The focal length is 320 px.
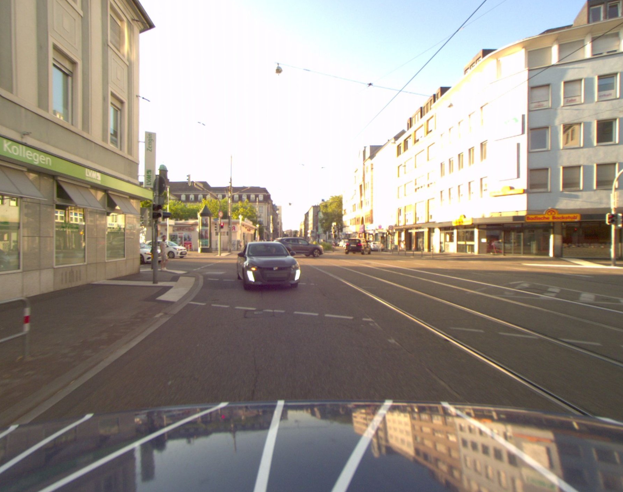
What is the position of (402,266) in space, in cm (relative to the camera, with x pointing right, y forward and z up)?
(517, 1914, -117)

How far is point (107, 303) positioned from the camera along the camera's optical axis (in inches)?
307

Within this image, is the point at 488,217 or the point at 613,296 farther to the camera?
the point at 488,217

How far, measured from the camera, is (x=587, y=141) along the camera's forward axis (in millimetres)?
24336

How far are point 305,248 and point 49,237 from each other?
19.2 meters

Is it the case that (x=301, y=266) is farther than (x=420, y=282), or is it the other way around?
(x=301, y=266)

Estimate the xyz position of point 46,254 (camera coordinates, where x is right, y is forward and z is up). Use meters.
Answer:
(-7.21, 8.01, -0.22)

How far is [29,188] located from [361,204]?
6698cm

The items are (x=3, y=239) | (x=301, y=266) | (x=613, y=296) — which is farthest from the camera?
(x=301, y=266)

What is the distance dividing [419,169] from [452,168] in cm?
797

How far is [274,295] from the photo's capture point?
9.31m

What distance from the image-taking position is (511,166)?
1027 inches

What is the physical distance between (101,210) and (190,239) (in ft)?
115

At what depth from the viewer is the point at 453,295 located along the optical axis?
31.3 feet

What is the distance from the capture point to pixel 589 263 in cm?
2257

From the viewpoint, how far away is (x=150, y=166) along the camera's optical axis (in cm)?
1348

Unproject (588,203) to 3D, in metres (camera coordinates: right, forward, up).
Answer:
(19.26, 24.40, 2.96)

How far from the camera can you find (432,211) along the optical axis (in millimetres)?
38738

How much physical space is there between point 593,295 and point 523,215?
58.5ft

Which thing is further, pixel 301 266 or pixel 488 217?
pixel 488 217

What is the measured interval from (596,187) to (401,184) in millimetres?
25692

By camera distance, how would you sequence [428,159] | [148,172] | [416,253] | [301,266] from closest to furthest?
[148,172], [301,266], [416,253], [428,159]

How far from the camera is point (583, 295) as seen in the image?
984 centimetres
